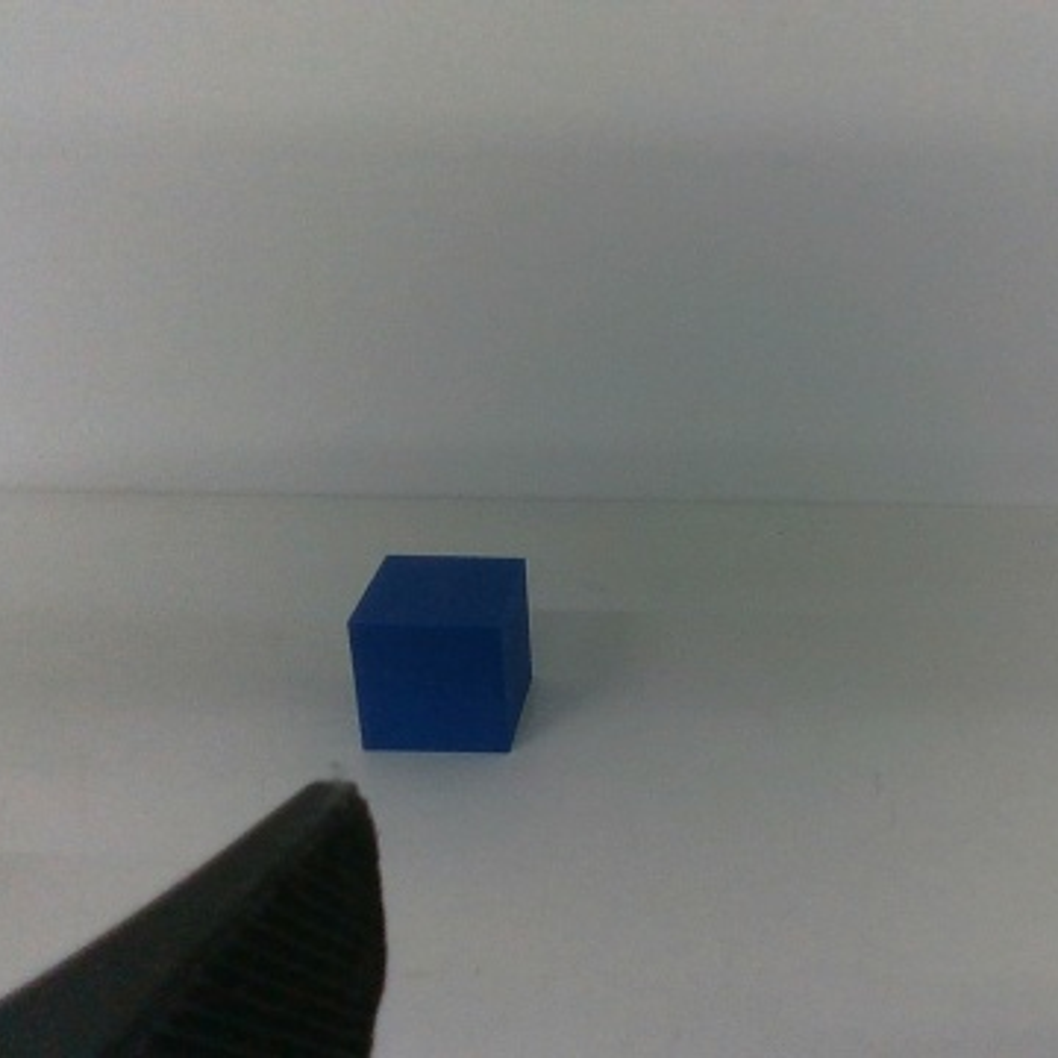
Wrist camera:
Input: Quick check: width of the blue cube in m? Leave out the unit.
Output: 0.062
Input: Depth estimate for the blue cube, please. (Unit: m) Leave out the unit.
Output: 0.437
